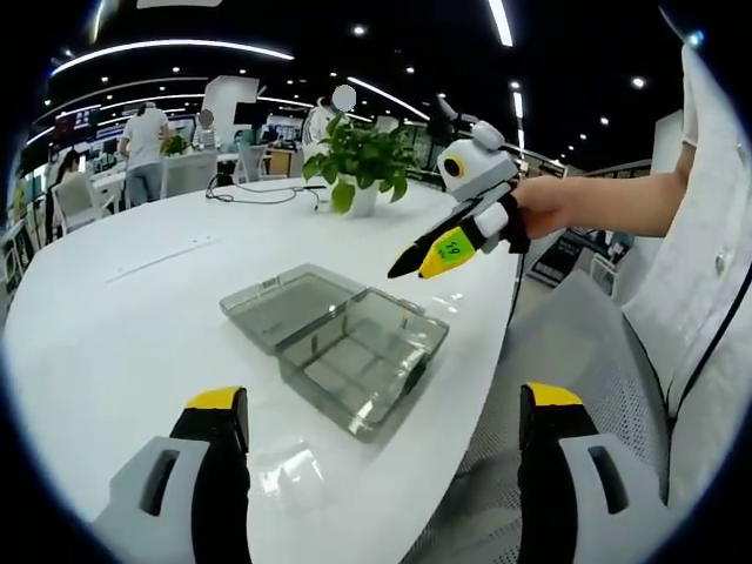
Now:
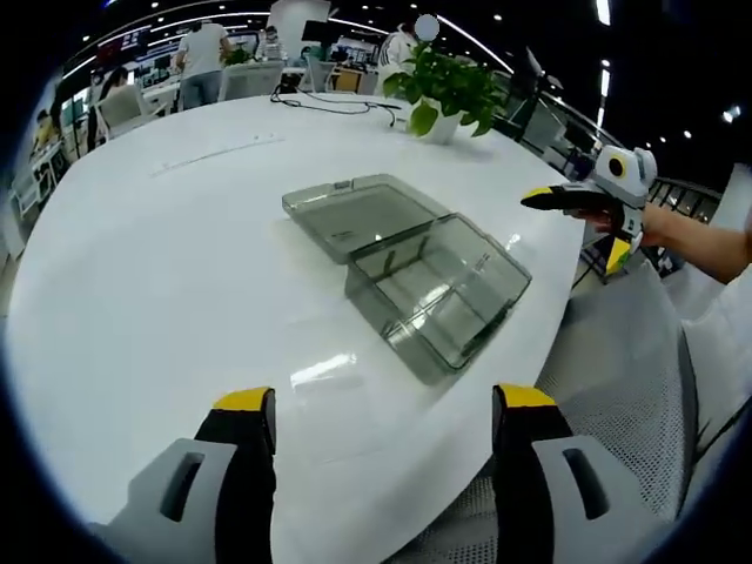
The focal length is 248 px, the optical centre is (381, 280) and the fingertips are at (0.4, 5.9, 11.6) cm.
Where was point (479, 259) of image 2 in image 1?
[399, 323]
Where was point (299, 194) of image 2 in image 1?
[233, 297]
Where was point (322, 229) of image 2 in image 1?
[254, 327]
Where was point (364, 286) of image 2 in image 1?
[294, 373]
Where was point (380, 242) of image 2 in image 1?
[300, 332]
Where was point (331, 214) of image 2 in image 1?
[262, 311]
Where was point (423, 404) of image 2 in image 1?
[365, 460]
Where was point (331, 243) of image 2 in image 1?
[263, 339]
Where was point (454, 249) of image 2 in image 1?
[376, 319]
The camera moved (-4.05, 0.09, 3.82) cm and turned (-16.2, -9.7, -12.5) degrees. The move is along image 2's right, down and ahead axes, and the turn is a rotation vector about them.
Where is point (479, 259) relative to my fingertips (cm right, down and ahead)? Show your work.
Match in image 1: (399, 323)
Lens distortion: too large to triangulate
Depth by eye ≈ 27.2 cm
Right of the camera ≈ 11.4 cm
Down from the camera ≈ -2.5 cm
Offset = (right, down, depth) − fingertips = (11.4, -2.5, 27.2) − (0.4, 5.9, 11.6) = (11.0, -8.4, 15.6) cm
Between the fingers? no
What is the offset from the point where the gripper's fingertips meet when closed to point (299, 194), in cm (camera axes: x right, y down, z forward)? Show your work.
Match in image 1: (233, 297)
Lens distortion: too large to triangulate
Depth by eye ≈ 25.0 cm
Right of the camera ≈ -9.1 cm
Down from the camera ≈ -9.5 cm
Offset = (right, down, depth) − fingertips = (-9.1, -9.5, 25.0) − (0.4, 5.9, 11.6) = (-9.5, -15.4, 13.4) cm
Between the fingers? no
